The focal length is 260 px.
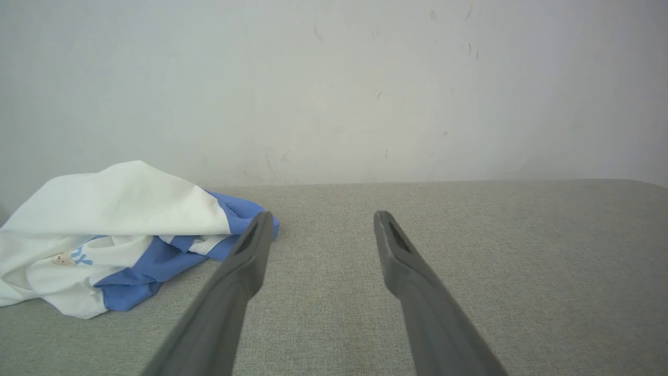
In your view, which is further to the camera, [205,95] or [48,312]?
[205,95]

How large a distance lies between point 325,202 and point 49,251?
11.93 inches

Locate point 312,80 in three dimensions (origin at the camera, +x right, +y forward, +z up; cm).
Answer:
(-4.0, 50.0, 19.7)

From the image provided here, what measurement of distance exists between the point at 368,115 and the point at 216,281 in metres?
0.510

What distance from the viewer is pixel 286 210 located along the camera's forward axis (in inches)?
14.83

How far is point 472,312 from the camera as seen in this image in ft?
0.742

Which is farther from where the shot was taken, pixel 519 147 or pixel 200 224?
pixel 519 147

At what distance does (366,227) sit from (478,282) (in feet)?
0.439

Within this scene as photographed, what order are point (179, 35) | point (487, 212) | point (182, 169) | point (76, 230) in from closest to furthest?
point (76, 230) → point (487, 212) → point (179, 35) → point (182, 169)

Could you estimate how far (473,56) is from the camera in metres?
0.488

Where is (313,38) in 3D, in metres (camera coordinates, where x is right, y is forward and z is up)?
(-0.036, 0.462, 0.258)

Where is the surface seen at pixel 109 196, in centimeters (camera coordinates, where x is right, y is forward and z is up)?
(-22.1, 24.8, -1.4)

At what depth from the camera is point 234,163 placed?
23.12 inches

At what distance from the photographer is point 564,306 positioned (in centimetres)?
22.9

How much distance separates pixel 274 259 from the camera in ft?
0.938

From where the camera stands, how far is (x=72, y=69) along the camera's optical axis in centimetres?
46.7

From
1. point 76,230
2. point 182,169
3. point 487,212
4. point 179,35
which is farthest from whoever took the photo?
point 182,169

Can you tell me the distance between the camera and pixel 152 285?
0.820ft

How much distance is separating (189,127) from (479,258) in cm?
56.5

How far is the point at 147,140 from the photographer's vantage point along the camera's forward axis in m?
0.549

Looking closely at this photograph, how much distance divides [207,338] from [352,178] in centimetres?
57.0

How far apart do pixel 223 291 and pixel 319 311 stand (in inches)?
7.23

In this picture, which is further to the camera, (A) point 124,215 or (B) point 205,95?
(B) point 205,95
